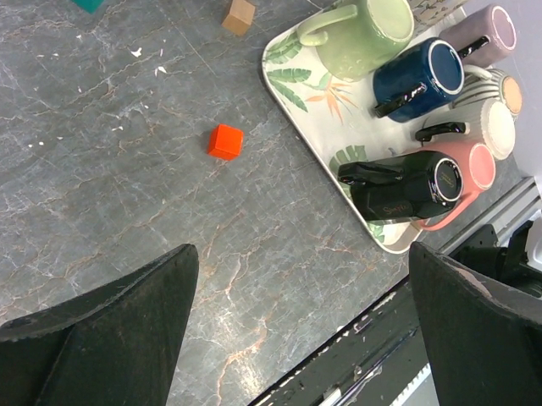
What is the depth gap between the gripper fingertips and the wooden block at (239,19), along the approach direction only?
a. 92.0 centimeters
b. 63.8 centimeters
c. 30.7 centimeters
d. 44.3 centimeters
c.
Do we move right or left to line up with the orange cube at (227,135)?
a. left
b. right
a.
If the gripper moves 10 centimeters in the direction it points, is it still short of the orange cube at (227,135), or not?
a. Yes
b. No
a.
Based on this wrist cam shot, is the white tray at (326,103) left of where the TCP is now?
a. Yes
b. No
b.
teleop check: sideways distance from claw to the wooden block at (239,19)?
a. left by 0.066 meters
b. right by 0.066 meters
a.
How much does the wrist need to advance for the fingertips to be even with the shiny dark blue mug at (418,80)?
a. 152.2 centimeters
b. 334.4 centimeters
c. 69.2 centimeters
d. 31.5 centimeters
d.
